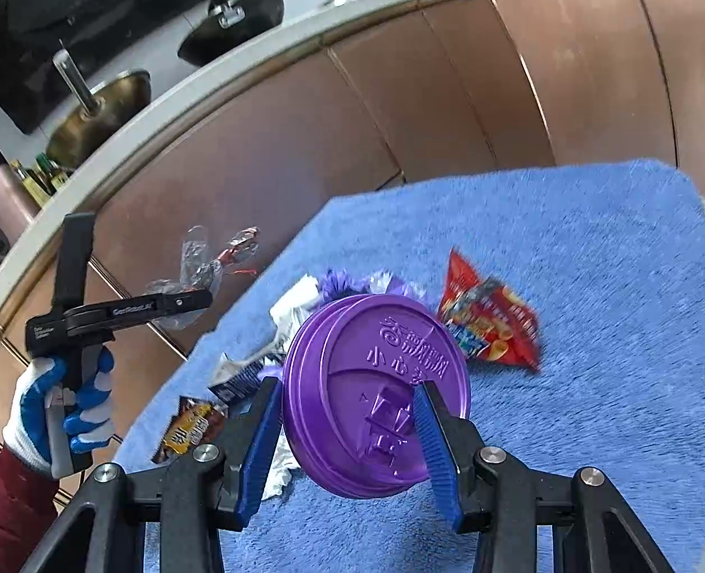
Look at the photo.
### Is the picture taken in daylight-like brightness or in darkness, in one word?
Brightness

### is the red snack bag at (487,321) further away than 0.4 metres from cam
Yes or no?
No

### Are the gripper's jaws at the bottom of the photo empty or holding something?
They are holding something between their blue pads.

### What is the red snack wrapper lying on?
A blue fuzzy cloth

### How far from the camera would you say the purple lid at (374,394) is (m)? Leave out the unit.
0.124

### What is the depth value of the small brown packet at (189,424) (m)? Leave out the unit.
0.281

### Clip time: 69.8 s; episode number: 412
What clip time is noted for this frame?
69.8 s

